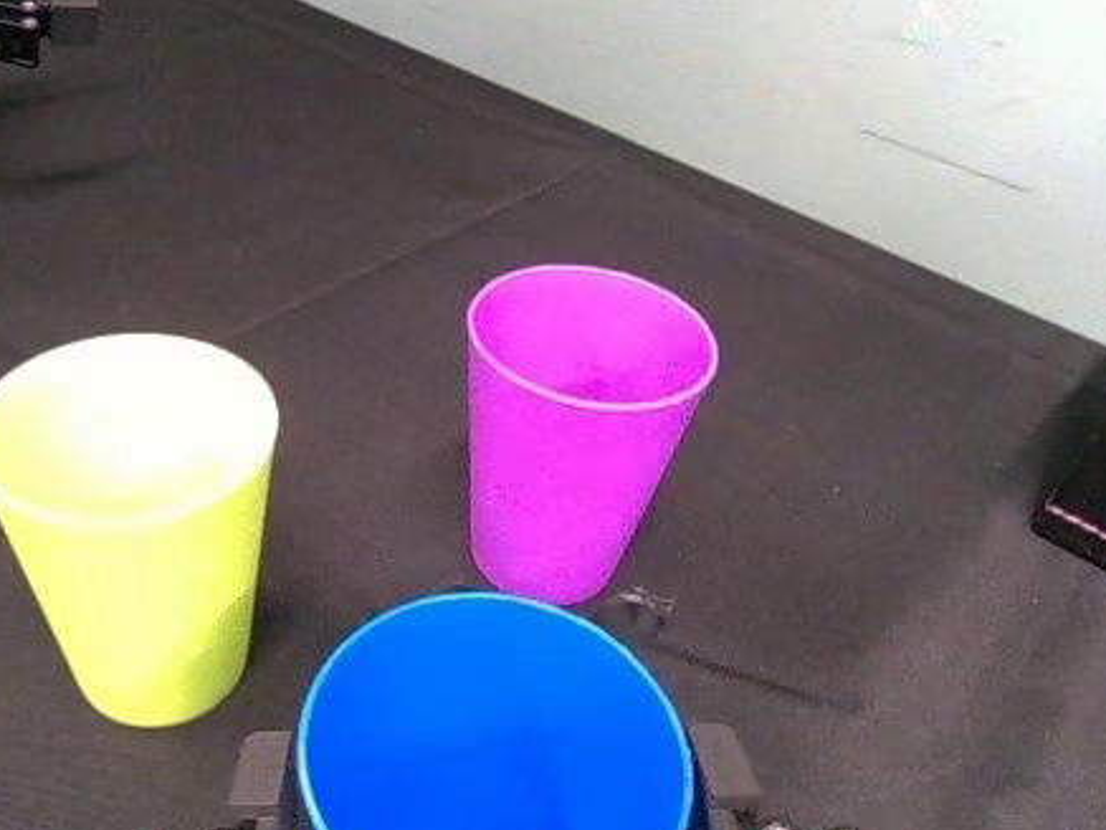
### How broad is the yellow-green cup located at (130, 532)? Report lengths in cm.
5.9 centimeters, roughly.

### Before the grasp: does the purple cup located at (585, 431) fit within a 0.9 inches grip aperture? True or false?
false

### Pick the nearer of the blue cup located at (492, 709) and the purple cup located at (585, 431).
It's the blue cup.

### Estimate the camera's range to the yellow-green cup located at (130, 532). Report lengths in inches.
The camera is 7.4 inches from the yellow-green cup located at (130, 532).

